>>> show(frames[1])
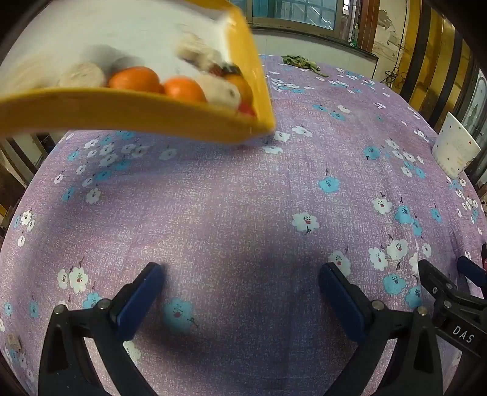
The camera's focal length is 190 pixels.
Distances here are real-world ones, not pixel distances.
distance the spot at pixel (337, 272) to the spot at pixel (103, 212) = 0.182 meters
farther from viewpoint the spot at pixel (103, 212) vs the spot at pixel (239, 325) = the spot at pixel (103, 212)
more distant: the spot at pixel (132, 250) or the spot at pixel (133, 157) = the spot at pixel (133, 157)
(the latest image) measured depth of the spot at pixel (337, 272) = 0.089 meters
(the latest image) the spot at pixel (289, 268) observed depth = 0.111 meters
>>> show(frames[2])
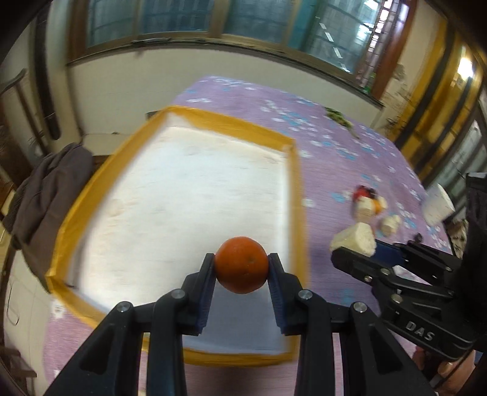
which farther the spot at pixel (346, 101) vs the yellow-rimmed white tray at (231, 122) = the spot at pixel (346, 101)
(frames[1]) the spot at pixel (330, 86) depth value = 0.300 meters
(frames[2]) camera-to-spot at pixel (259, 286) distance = 0.104 meters
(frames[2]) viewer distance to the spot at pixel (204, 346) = 0.132 meters
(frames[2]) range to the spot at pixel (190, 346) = 0.128 meters
